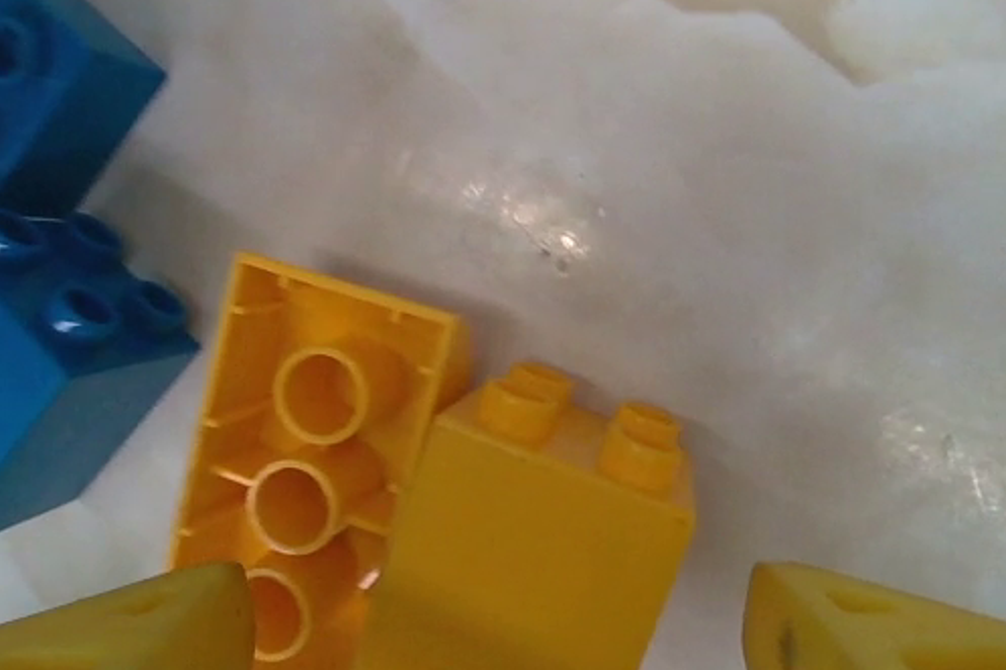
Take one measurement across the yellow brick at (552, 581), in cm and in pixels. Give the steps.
Physical size ≈ 3.2 cm
Edge pixels: (394, 520), (656, 622)
Size in the image = √((656 − 394)² + (622 − 520)²) = 281 px
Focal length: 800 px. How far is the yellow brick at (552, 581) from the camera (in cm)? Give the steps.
Distance from the camera = focal length × physical size / size in the image = 800 × 3.2 / 281 = 9.1 cm
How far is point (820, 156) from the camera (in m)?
0.111
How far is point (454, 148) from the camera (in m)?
0.123
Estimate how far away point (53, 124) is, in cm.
11.8
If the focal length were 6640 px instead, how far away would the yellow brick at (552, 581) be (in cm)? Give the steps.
Distance from the camera = focal length × physical size / size in the image = 6640 × 3.2 / 281 = 75.6 cm
